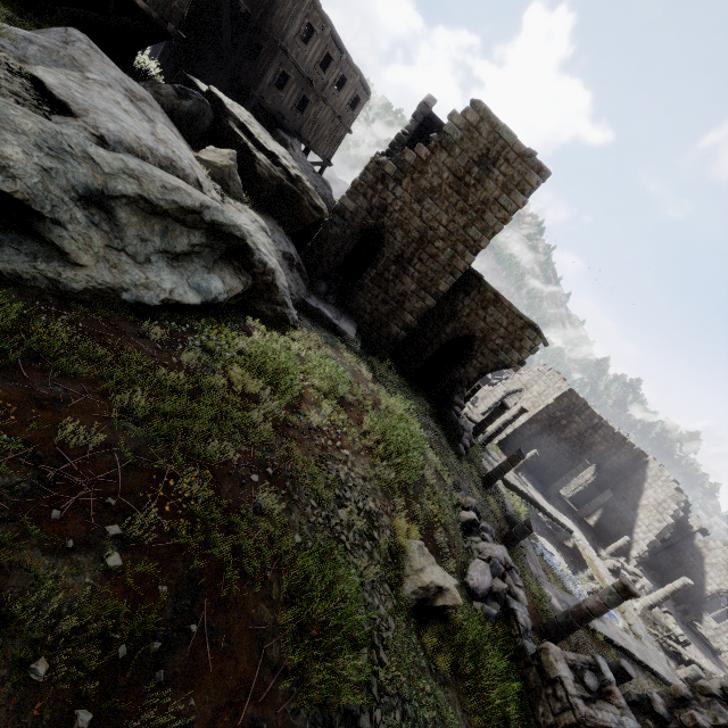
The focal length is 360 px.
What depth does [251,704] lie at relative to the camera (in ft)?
10.9

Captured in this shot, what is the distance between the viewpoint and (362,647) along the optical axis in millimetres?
4500

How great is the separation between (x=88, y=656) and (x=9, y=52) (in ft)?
37.9

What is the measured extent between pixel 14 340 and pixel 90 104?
6.28m

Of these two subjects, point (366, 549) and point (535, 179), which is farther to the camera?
point (535, 179)

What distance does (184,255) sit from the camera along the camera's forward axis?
795cm

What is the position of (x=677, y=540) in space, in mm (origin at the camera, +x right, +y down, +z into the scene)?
(27550, 15550, 32000)

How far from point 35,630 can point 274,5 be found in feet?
91.9

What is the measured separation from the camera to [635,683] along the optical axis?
14477mm

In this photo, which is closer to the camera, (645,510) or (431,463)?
(431,463)

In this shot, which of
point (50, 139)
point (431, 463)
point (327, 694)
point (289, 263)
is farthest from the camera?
point (289, 263)

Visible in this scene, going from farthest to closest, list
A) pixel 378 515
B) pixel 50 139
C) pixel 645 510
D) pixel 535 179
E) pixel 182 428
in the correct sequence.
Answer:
pixel 645 510 > pixel 535 179 > pixel 378 515 > pixel 50 139 > pixel 182 428

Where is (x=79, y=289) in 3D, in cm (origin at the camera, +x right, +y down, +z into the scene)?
(-437, -114, 558)

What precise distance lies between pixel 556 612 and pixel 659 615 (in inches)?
558

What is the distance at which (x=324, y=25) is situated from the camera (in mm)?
21172

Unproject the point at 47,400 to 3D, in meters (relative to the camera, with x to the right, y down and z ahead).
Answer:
(-3.30, 0.39, 3.79)

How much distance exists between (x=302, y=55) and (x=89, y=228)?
22.4 meters

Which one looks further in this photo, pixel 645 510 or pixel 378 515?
pixel 645 510

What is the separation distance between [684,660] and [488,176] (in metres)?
27.8

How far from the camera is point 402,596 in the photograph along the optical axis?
6438 mm

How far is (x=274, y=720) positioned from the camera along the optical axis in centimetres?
343

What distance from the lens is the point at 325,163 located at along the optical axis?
29.4 meters

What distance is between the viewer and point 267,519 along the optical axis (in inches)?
184
